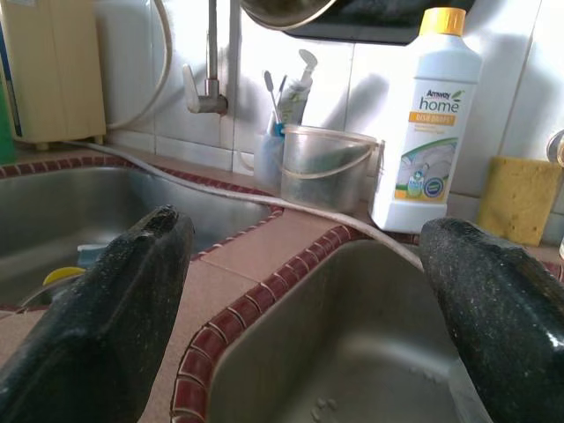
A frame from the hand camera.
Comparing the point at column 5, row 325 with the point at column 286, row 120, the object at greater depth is the point at column 286, row 120.
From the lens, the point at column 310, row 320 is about 33.9 cm away.
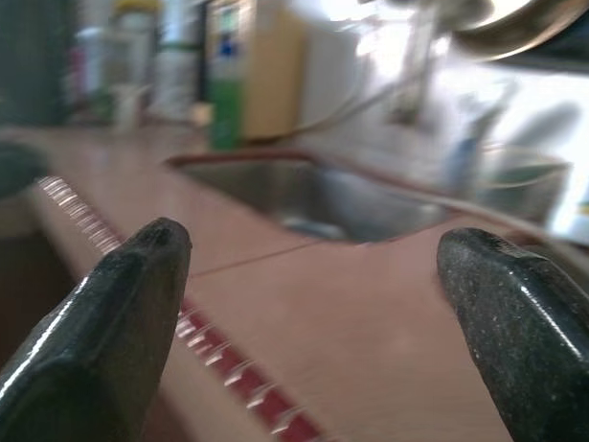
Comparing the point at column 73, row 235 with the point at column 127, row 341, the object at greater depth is the point at column 73, row 235.
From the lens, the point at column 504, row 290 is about 7.3 cm away.
